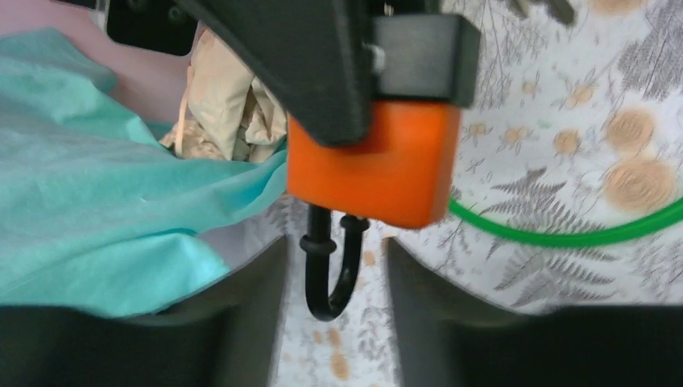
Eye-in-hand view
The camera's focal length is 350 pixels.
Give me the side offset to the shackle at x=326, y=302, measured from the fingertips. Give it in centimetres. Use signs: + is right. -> -0.3
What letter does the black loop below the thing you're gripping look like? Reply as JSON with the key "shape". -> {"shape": "U"}
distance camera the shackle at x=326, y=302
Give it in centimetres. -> 10.2
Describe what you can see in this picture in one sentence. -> My dark gripper is holding an orange padlock with a black shackle above a surface patterned with ferns and flowers, with teal and beige fabric on the left and a curved green strip on the right.
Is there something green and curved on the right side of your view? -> Yes, a thin green strip.
